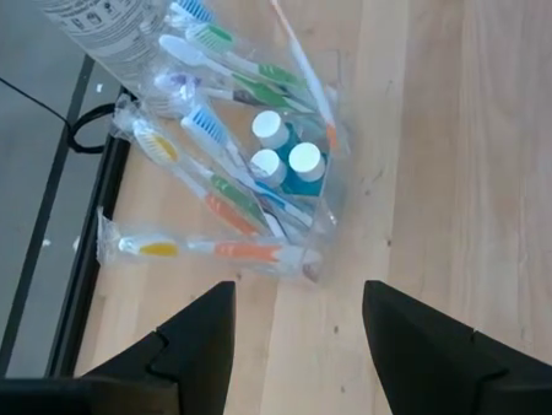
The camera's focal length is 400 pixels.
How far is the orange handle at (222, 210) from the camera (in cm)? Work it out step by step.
True size ~ 4.5 cm
Opposite edges: (206, 196), (253, 235)
Size in the image = sqrt((253 - 206)**2 + (235 - 196)**2) = 61 px
Depth = focal length * true size / size in the image = 400 * 4.5 / 61 = 29.5 cm
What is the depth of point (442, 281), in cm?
31.0
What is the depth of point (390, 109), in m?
0.36
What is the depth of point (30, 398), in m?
0.04
